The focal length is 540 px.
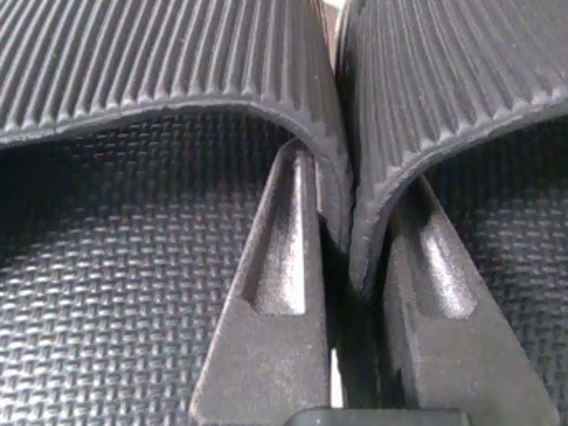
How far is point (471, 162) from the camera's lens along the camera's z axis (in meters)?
0.12

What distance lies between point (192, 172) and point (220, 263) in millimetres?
23

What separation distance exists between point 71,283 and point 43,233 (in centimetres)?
1.4

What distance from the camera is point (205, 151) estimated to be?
121mm

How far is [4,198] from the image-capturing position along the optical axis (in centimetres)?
11.5

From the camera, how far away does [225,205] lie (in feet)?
0.38

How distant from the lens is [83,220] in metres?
0.12

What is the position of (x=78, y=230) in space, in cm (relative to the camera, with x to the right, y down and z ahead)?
(-4.2, 0.3, 11.4)

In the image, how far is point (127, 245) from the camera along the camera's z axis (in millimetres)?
112

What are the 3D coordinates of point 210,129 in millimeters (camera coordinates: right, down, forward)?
(-16, -19, 121)

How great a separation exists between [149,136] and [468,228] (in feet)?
0.23

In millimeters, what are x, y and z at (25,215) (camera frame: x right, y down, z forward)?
(-54, 0, 115)

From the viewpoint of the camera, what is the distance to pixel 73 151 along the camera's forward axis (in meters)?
0.12

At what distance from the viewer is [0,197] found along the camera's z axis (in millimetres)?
115

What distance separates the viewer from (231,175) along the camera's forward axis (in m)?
0.12
